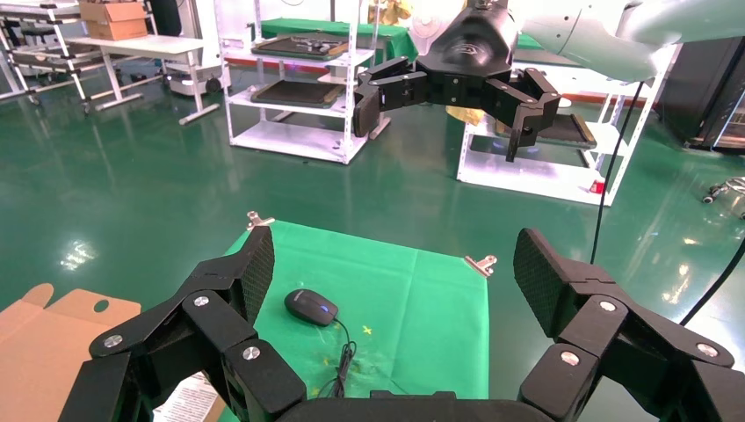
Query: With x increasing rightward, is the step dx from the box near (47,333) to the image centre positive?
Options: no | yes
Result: yes
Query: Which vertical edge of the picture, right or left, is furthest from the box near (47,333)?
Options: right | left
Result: right
